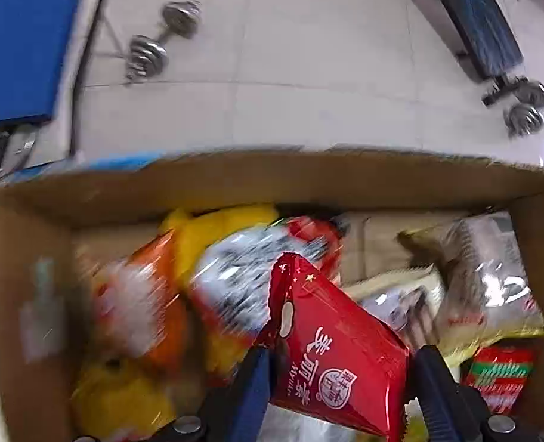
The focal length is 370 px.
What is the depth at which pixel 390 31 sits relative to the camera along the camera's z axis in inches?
46.54

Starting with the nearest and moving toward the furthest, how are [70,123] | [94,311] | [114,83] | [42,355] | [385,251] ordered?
[42,355] < [94,311] < [385,251] < [70,123] < [114,83]

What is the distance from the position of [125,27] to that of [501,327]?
1.323m

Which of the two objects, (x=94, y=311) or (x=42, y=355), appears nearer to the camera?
(x=42, y=355)

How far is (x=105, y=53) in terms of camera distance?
40.95 inches

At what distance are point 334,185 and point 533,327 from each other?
17.3 cm

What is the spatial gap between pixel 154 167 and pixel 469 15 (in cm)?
141.5

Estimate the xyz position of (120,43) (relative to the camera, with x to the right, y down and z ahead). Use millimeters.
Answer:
(-525, -589, 1051)

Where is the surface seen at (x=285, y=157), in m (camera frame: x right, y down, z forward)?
(0.005, -0.027, 0.153)

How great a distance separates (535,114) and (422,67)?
0.471 metres

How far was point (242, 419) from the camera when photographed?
77 millimetres

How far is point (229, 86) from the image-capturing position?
107.4 centimetres

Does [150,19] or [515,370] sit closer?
[515,370]

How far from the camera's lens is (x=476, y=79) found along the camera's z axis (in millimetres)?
1196

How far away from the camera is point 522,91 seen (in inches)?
45.82

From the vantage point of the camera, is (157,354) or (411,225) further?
(411,225)

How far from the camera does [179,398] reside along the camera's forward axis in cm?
20.4

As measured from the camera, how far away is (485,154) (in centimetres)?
114.2

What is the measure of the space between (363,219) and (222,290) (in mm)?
117

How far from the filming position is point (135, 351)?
0.187m

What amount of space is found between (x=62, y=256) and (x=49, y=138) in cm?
47.3

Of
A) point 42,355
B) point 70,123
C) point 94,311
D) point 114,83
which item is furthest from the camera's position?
point 114,83

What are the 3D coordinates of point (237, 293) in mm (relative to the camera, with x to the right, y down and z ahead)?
(-21, 41, 211)
